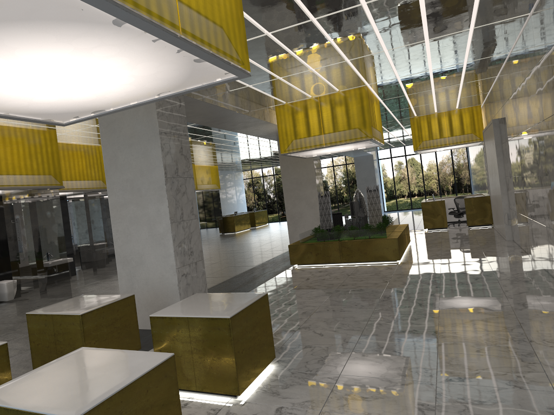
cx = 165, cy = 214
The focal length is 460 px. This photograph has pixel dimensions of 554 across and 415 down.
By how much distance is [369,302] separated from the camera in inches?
415

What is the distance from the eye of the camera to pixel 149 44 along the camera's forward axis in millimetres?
4138

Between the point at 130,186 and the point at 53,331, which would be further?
the point at 130,186

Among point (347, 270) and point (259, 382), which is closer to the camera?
point (259, 382)

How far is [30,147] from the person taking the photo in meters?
15.0

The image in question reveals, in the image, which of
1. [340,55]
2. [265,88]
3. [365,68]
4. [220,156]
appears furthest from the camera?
[220,156]

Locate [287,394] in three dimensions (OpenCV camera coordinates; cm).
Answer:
(163, 242, 620)

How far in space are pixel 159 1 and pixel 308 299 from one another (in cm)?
942

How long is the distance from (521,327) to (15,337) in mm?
10301

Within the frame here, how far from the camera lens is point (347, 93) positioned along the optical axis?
15.3 m

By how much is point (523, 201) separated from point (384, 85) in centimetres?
538

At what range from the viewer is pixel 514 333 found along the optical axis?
7469 millimetres

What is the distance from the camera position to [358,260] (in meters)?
15.8

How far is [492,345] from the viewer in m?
7.06

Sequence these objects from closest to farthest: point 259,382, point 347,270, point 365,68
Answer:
point 259,382, point 365,68, point 347,270

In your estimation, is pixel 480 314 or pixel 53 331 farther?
pixel 480 314

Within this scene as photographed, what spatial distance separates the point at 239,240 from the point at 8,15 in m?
29.5

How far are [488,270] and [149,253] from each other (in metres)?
9.27

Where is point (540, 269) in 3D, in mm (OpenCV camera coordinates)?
(9615, 1407, 11833)

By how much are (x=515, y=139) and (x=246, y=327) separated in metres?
12.5

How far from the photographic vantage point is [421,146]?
23.8 metres

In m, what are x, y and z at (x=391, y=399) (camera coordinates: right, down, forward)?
(2.79, 2.28, 5.70)

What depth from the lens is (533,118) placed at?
431 inches
